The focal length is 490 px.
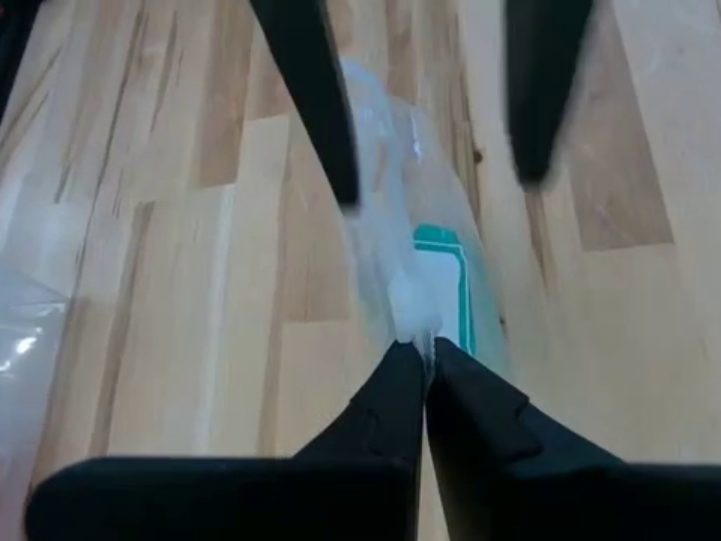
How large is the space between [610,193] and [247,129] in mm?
257

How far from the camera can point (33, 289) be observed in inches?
13.34

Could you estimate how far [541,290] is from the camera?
0.26 metres

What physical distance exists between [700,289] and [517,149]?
198 millimetres

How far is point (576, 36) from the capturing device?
0.10 metres

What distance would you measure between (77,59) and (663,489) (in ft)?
1.91

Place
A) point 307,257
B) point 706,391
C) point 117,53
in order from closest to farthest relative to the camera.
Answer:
point 706,391 < point 307,257 < point 117,53

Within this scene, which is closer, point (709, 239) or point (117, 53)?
point (709, 239)

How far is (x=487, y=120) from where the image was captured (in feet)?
1.02

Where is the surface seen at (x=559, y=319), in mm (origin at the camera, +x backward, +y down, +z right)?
(-256, 26, 105)

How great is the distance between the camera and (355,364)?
28.0 centimetres

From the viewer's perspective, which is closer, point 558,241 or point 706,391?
point 706,391

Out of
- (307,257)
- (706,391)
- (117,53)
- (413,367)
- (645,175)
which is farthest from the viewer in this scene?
(117,53)

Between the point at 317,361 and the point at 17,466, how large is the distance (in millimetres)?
212

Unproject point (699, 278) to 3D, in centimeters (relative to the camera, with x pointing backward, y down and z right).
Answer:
(-24.3, 0.4, 17.2)

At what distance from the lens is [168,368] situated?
0.32m

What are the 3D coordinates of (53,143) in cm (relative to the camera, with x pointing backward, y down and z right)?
(-44.1, -11.5, -27.9)

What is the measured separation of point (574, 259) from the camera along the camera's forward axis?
0.869 ft

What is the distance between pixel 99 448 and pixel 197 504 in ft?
1.09

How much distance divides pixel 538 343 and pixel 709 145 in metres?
0.15

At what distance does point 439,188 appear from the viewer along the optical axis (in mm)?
304

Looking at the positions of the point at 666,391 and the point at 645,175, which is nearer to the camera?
the point at 666,391

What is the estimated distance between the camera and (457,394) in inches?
2.93
